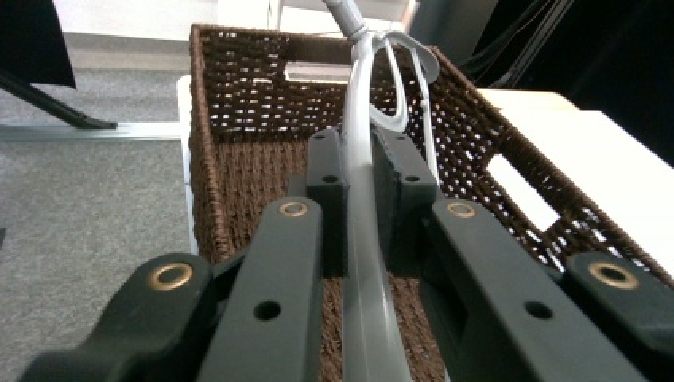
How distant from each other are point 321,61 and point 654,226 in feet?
1.63

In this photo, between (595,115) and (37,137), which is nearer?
(595,115)

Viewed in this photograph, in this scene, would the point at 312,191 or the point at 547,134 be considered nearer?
the point at 312,191

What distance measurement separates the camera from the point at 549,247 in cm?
28.5

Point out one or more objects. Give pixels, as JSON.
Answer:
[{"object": "hanger", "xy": [361, 207]}]

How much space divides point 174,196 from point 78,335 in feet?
1.53

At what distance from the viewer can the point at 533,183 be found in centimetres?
29.4

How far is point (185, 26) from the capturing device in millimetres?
1561

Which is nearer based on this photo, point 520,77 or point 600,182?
point 600,182

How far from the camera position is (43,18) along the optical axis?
863 millimetres

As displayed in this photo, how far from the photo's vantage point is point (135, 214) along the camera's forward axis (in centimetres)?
105.4

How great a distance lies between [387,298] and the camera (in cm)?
8.8

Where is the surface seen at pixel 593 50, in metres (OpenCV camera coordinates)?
(0.986, -0.542, 1.315)

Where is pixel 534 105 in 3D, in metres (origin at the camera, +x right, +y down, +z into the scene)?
(0.399, -0.172, 0.692)

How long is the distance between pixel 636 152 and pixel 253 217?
71.2 cm

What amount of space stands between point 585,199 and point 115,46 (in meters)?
1.80

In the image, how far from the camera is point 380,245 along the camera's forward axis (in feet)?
0.32

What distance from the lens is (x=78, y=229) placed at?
97.2cm
